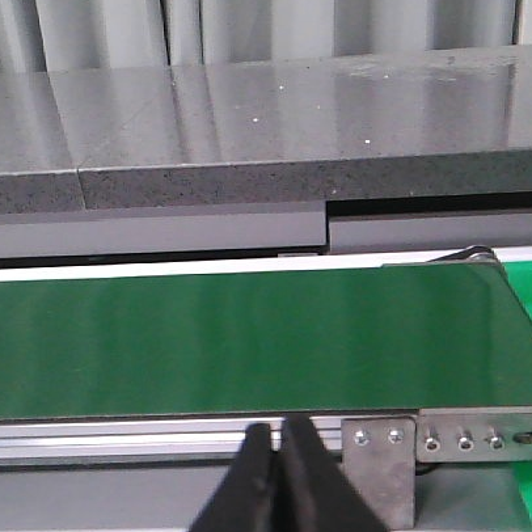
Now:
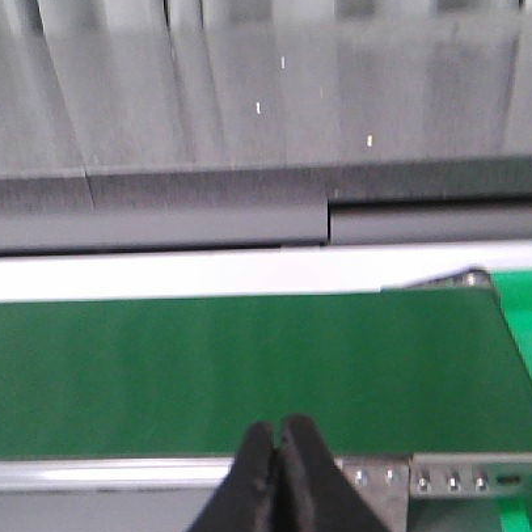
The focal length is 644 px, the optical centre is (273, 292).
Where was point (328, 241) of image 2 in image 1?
[327, 250]
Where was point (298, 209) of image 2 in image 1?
[295, 214]
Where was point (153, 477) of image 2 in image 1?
[133, 442]
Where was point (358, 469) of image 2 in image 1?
[358, 428]
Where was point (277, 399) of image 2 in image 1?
[270, 362]
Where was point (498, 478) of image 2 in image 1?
[515, 438]
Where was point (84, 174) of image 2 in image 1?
[76, 172]
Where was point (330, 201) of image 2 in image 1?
[329, 202]
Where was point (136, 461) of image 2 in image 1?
[114, 423]
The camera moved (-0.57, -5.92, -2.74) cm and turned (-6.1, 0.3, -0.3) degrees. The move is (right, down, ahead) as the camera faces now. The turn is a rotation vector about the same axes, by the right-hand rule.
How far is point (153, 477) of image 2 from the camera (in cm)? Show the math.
In image 1: (133, 442)
Lens distortion: small
Without the rotation = (133, 442) rotated by (6.1, -0.3, 0.3) degrees = (132, 371)
Shift in y = 371 - 477 = -106 px
Pixels from centre = 371 - 292 = 79 px
Depth = (focal length * move down - pixels from centre * move ahead) / shift = (644 * (-5.92) - 79 * (-2.74)) / (-106) = (-3812.48 - (-216.46)) / (-106) = -3596.02 / (-106) = 33.9 cm
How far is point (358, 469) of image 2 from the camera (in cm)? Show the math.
In image 1: (358, 428)
Lens distortion: small
Without the rotation = (358, 428) rotated by (6.1, -0.3, 0.3) degrees = (353, 358)
Shift in y = 358 - 469 = -111 px
Pixels from centre = 358 - 292 = 66 px
Depth = (focal length * move down - pixels from centre * move ahead) / shift = (644 * (-5.92) - 66 * (-2.74)) / (-111) = (-3812.48 - (-180.84)) / (-111) = -3631.64 / (-111) = 32.7 cm
